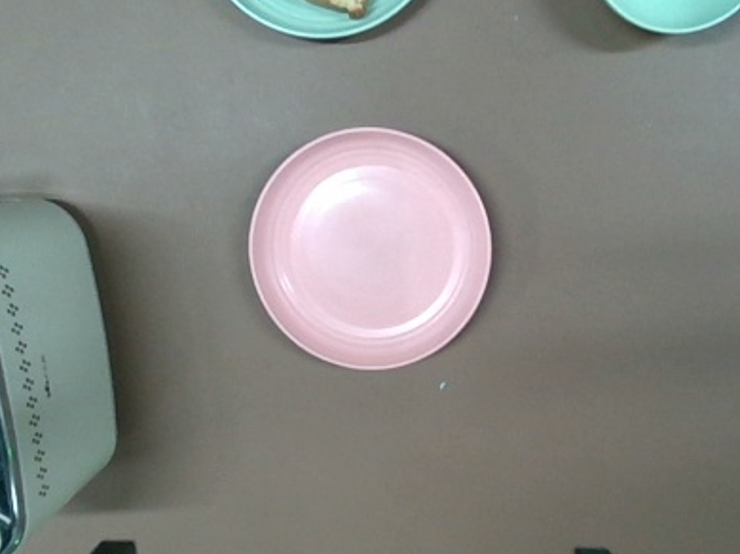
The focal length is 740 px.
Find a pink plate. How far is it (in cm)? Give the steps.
Pixel: (369, 234)
Edge pixels: (284, 163), (456, 334)
Size in pixels = sqrt((456 - 284)**2 + (334 - 163)**2) = 243 px
Physical size ~ 20.1 cm
Distance from the camera = focal length * physical size / size in pixels = 740 * 20.1 / 243 = 61.2 cm
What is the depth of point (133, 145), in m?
0.613
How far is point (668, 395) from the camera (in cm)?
63.9
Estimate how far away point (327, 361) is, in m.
0.645
